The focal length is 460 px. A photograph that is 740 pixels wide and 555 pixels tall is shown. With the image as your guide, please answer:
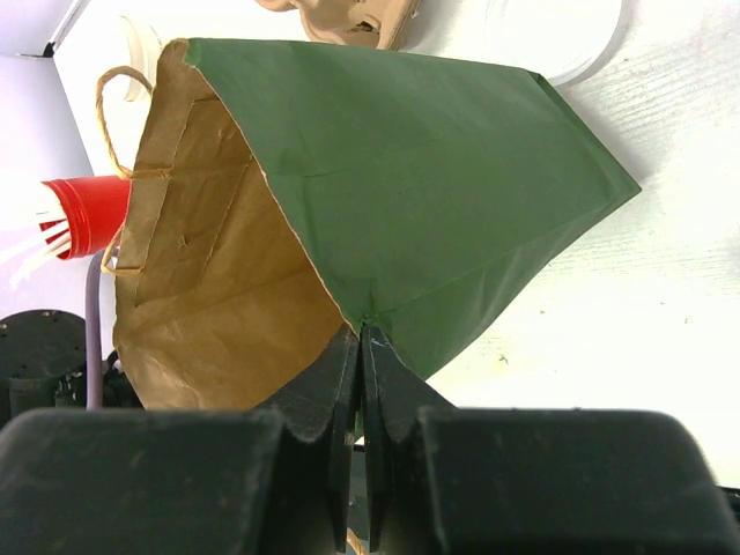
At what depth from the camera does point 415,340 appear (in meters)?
0.15

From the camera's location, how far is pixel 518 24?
0.34 meters

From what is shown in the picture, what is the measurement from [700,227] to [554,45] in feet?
0.54

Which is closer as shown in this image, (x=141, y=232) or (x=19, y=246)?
(x=141, y=232)

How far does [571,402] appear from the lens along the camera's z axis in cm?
39.0

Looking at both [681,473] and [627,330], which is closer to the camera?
[681,473]

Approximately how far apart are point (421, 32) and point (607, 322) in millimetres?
286

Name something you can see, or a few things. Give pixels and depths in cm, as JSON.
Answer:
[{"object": "bag", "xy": [439, 174], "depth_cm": 18.1}, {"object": "flat white lid", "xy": [567, 41], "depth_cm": 32.3}]

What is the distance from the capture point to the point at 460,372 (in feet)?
1.48

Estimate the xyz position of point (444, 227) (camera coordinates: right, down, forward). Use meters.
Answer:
(0.029, -0.018, 0.172)

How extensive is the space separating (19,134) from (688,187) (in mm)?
983

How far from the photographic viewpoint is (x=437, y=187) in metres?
0.18

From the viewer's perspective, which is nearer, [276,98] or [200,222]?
[276,98]

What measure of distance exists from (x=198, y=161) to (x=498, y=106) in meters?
0.15

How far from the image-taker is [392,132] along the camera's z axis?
174 mm

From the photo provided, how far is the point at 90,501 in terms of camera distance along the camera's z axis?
0.095 ft

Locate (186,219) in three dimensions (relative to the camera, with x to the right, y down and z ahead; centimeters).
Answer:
(-9.5, -3.0, 23.8)

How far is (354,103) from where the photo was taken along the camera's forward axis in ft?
0.55
